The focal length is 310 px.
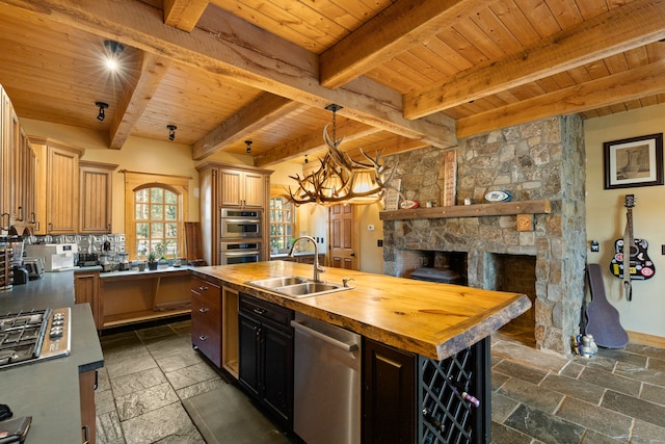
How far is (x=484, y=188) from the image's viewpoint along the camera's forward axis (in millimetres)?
3938

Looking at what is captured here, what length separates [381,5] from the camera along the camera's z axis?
1.89m

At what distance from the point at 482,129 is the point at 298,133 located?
2.44m

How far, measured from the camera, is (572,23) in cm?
212

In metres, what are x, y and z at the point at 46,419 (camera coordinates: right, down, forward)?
(-0.76, 0.53, 0.83)

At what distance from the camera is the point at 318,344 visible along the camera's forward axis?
1811mm

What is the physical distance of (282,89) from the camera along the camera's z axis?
7.84 ft

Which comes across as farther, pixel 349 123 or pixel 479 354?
pixel 349 123

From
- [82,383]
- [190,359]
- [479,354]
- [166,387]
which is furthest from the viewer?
[190,359]

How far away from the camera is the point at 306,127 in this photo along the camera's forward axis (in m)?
4.25

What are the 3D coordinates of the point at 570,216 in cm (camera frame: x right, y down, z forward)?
(267, -6, 350)

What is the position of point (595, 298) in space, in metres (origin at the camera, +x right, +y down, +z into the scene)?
(3.19, 0.93, 3.78)

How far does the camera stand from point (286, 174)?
633 centimetres

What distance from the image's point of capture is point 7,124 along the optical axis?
1819 mm

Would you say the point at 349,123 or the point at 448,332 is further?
the point at 349,123

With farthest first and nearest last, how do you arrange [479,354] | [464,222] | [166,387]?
[464,222], [166,387], [479,354]

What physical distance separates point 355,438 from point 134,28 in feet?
8.15

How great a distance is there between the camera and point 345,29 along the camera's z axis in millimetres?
2129

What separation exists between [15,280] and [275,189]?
3996mm

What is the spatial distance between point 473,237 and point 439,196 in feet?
2.50

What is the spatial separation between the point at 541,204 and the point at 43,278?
17.1 feet

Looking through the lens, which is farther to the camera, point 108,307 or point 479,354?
point 108,307

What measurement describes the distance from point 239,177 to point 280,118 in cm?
214
